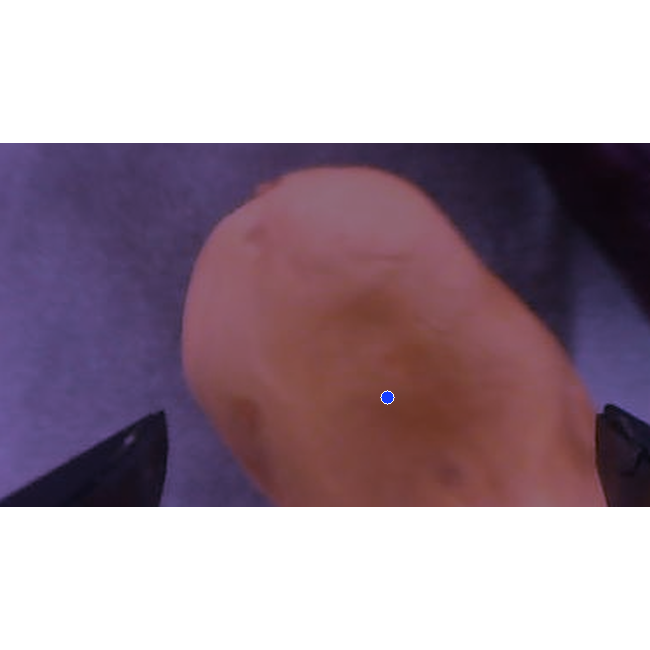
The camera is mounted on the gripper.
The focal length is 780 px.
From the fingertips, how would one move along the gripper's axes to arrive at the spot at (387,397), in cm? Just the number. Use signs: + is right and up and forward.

(+0.1, +0.7, +0.0)

